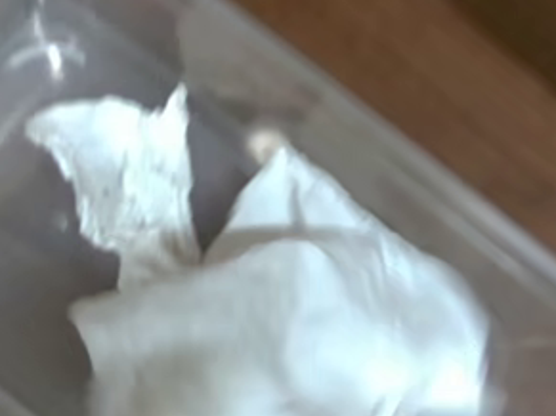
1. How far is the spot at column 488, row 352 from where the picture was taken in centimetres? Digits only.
31.3
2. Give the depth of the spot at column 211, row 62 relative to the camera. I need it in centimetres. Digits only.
27.4
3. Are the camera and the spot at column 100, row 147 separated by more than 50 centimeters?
no
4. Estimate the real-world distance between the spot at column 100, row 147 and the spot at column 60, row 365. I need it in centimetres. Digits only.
10.6
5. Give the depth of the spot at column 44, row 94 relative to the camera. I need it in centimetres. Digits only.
31.8
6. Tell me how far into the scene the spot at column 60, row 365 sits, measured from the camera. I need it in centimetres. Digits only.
28.6
